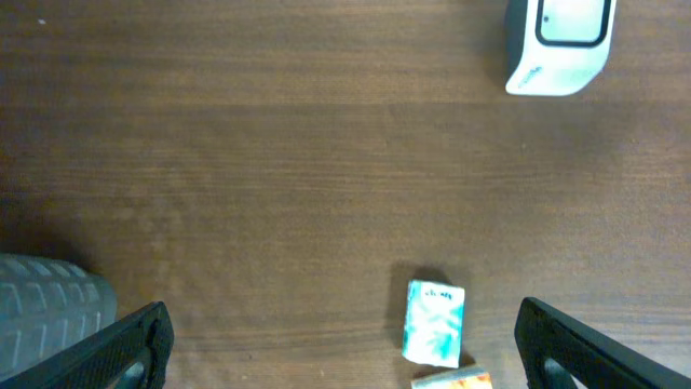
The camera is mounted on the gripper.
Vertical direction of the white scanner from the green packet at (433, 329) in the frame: up
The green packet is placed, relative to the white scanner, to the left in this shot.
